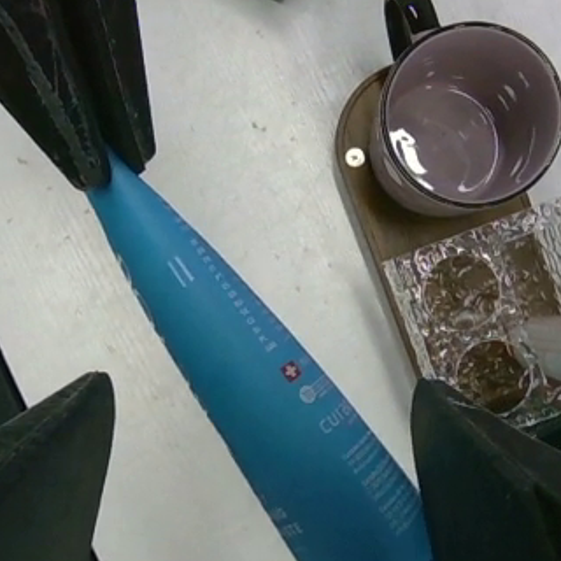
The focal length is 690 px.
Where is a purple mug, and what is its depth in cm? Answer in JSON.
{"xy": [470, 130], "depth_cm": 41.0}
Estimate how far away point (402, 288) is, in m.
0.341
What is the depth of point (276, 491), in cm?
13.3
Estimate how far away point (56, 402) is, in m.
0.123
